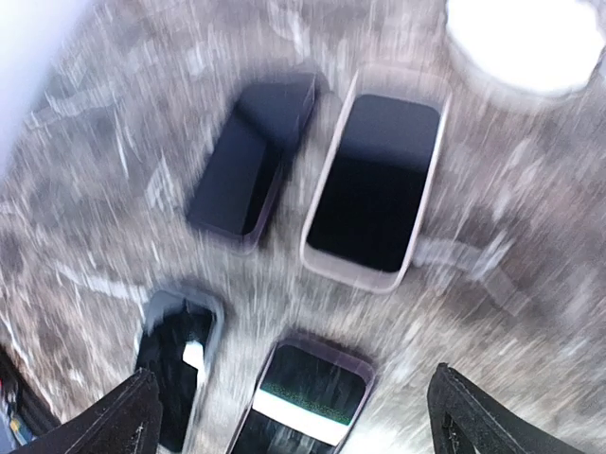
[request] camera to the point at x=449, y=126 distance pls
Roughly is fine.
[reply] 0.23 m
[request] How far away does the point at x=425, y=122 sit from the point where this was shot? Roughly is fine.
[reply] 0.22 m
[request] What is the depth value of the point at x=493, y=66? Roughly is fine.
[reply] 0.19 m
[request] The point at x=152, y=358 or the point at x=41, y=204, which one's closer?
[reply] the point at x=152, y=358
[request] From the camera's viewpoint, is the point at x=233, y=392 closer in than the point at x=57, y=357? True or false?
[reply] true
